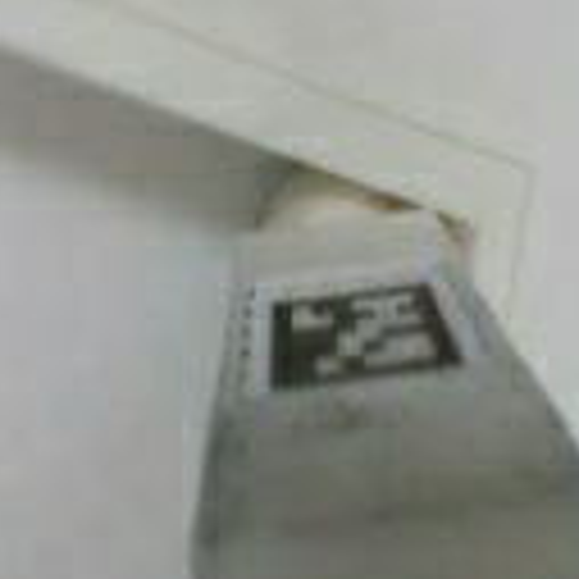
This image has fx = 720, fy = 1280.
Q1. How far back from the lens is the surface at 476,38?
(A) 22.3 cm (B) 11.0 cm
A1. B

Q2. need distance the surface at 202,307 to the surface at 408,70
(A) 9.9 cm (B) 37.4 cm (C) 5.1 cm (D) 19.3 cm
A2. C

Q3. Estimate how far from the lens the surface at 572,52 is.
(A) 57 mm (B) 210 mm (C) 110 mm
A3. C

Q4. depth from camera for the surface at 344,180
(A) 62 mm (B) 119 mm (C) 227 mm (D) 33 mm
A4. B

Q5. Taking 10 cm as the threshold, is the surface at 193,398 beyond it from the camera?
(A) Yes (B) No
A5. A

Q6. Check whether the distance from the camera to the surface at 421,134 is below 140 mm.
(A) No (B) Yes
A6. B

